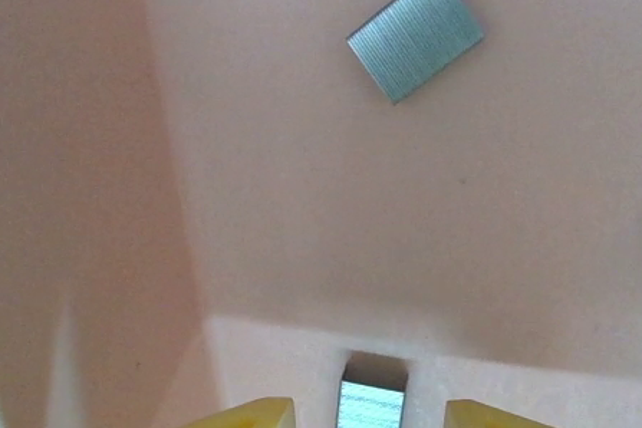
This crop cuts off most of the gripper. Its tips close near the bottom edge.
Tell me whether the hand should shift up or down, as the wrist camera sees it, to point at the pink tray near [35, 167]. up
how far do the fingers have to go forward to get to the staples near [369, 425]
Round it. 1 centimetre
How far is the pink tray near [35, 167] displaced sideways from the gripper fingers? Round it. left 4 centimetres
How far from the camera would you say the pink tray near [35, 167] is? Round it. 7 centimetres
